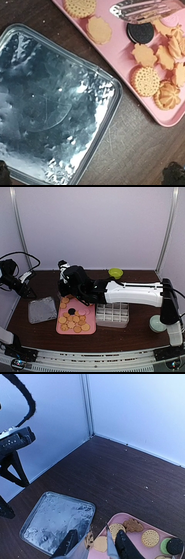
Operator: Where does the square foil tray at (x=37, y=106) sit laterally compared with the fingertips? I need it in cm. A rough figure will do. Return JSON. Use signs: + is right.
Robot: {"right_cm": -7}
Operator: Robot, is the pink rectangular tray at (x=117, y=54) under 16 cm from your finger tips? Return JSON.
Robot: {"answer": false}
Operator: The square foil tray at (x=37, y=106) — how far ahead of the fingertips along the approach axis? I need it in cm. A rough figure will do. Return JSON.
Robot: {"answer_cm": 15}
